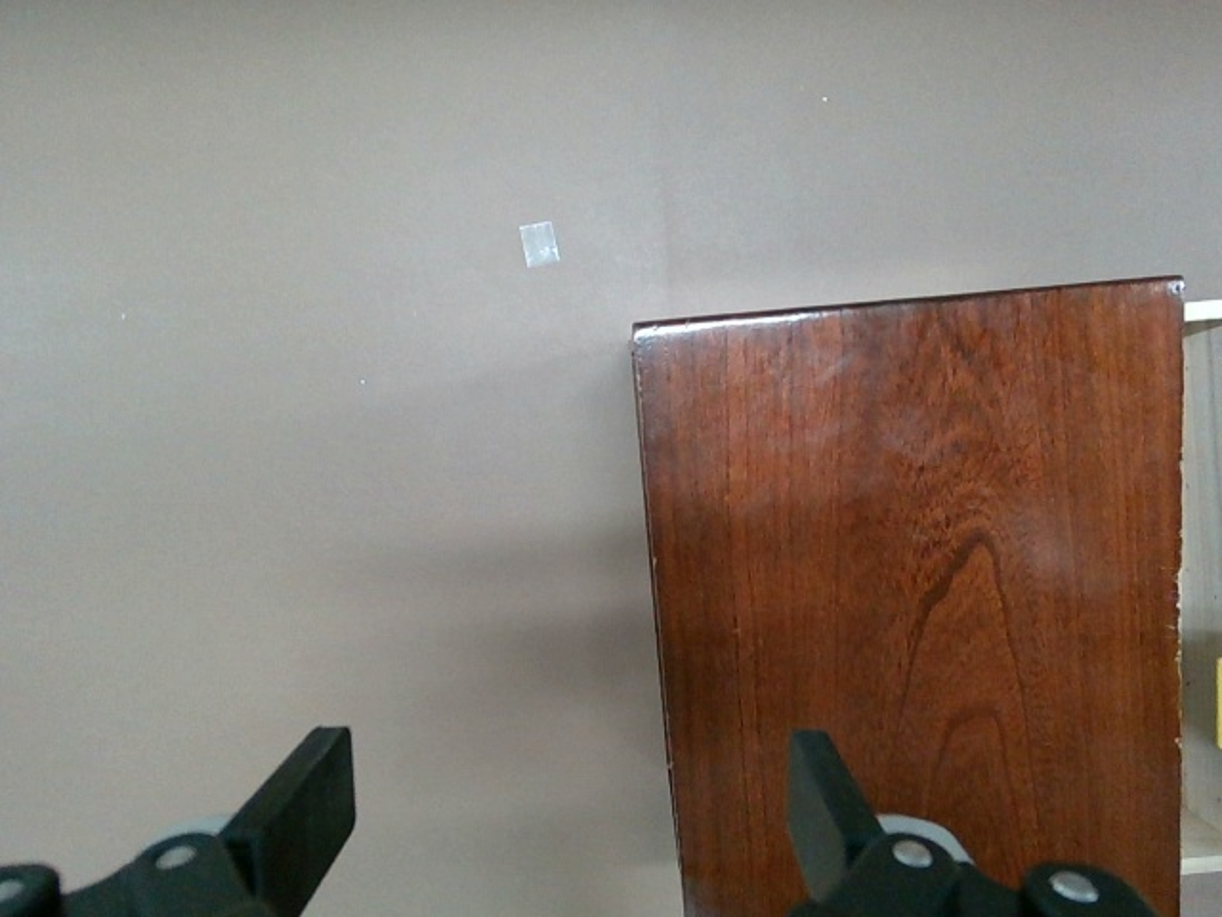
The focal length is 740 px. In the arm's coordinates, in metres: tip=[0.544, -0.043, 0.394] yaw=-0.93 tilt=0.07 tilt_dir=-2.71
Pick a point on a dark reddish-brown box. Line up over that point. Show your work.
Dark reddish-brown box: pixel (917, 572)
Where the gripper would land: (610, 468)
Error right in the picture ~ 0.153 m
Error up in the picture ~ -0.021 m
Picture right, in the arm's axes = (cos(yaw), sin(yaw)) = (cos(-0.93), sin(-0.93)) = (0.598, -0.802)
Picture up, in the arm's axes = (-sin(yaw), cos(yaw)) = (0.802, 0.598)
Move = error right * picture right + error up * picture up = 0.153 * (0.598, -0.802) + (-0.021) * (0.802, 0.598) = (0.075, -0.135) m
New position = tip + move = (0.544, -0.043) + (0.075, -0.135) = (0.619, -0.178) m
Distance to move = sqrt(0.075**2 + (-0.135)**2) = 0.154 m
Lined up before moving (within 0.02 m)? 0.154 >= 0.02, so no
